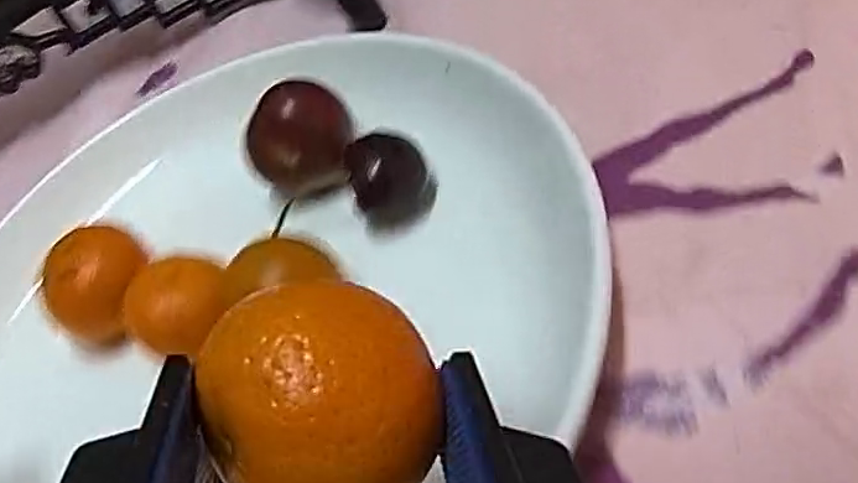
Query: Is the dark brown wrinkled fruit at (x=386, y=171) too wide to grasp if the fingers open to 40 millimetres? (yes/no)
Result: No.
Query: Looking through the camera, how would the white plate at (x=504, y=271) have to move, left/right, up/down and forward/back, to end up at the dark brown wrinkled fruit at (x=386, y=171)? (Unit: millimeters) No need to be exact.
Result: Left by 31 millimetres, then up by 29 millimetres, then forward by 27 millimetres.
